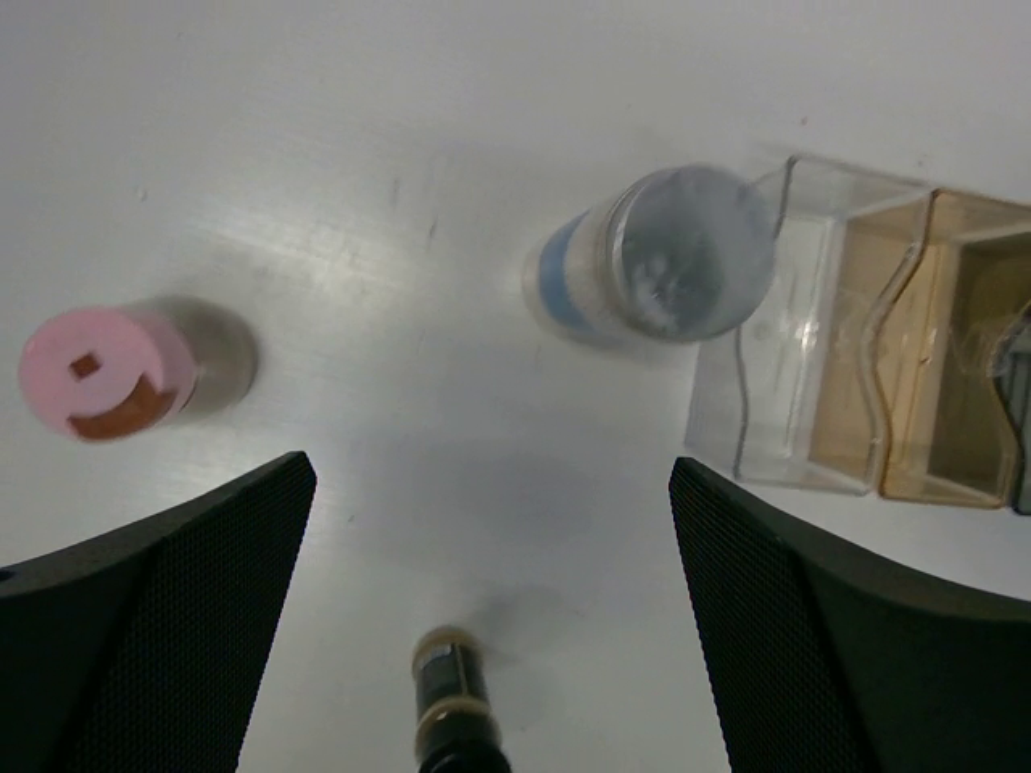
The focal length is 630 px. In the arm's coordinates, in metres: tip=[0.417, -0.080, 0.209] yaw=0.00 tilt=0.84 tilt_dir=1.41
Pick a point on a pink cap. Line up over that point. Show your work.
Pink cap: at (102, 371)
Where the gripper would land: (439, 402)
Gap right in the picture ≈ -0.121 m
Gap up in the picture ≈ 0.018 m
Picture right, in the arm's axes = (cos(yaw), sin(yaw)) = (cos(0.00), sin(0.00)) = (1.000, 0.000)
Picture up, in the arm's axes = (-sin(yaw), cos(yaw)) = (0.000, 1.000)
Move = gap right * picture right + gap up * picture up = -0.121 * (1.000, 0.000) + 0.018 * (0.000, 1.000) = (-0.121, 0.018) m
New position = tip + move = (0.417, -0.080) + (-0.121, 0.018) = (0.296, -0.062) m
Length of the move = sqrt((-0.121)^2 + 0.018^2) = 0.122 m
Lined up before the move (within 0.02 m)? 0.122 >= 0.02, so no
